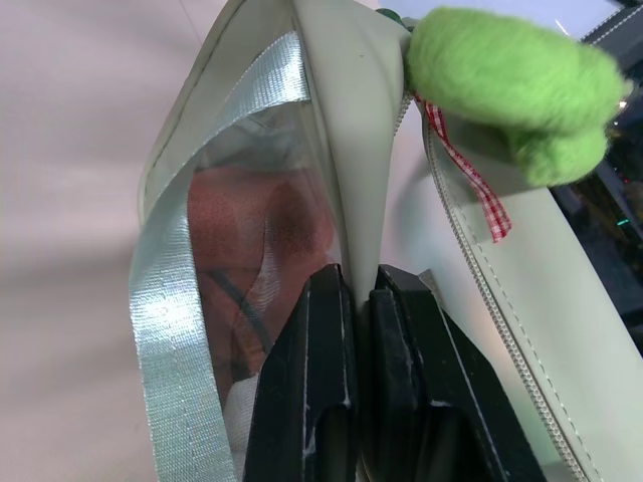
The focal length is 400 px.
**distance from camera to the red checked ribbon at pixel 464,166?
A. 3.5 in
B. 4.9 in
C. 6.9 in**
B.

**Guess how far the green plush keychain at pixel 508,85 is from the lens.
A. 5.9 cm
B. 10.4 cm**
B.

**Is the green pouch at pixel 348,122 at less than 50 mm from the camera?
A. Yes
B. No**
B.

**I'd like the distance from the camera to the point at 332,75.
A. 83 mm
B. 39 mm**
A.

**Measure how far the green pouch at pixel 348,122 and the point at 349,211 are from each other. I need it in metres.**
0.019 m

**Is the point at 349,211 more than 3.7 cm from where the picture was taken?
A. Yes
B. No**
A.

